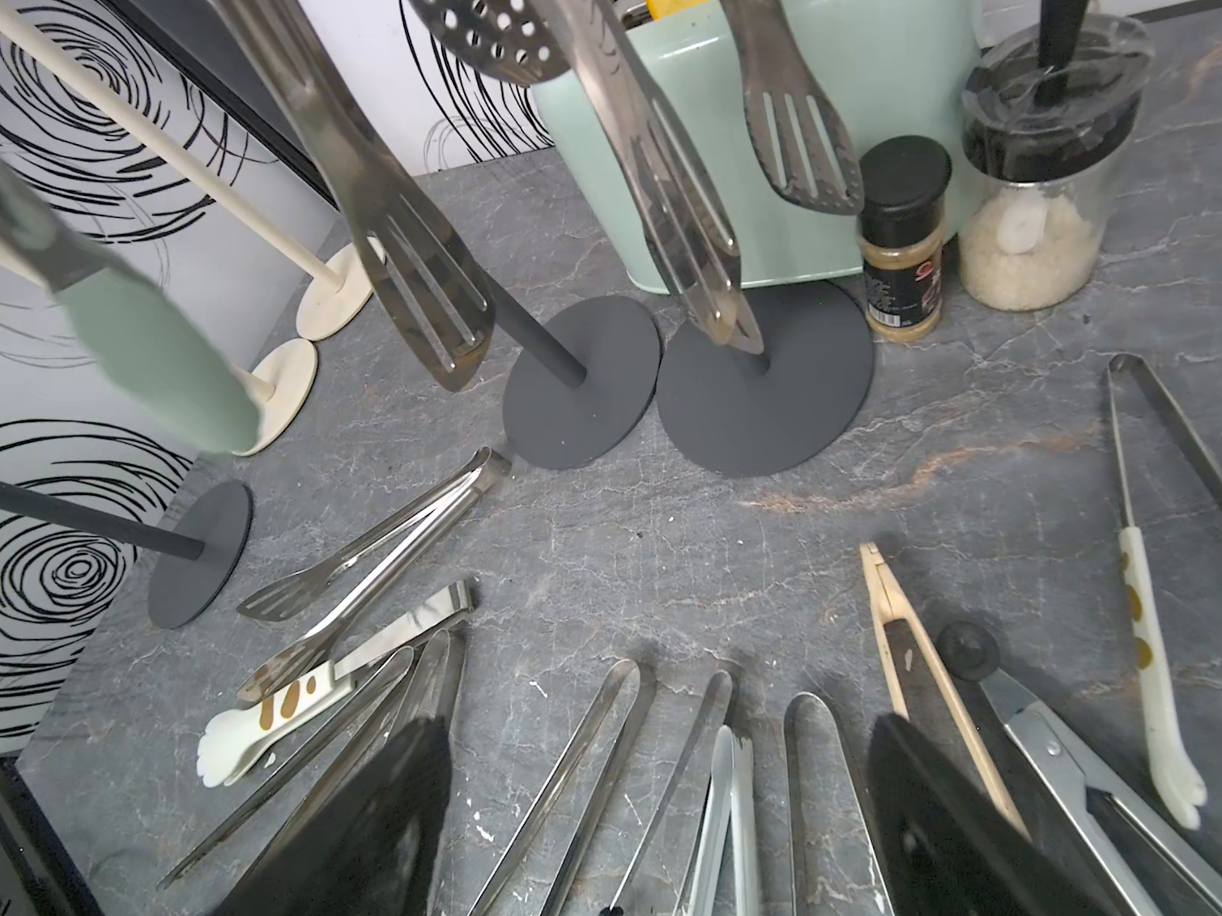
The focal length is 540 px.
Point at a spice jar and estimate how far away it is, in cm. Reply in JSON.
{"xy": [907, 167], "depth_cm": 23.6}
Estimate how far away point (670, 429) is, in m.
0.36
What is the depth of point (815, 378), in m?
0.33
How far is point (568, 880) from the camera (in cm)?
26.7
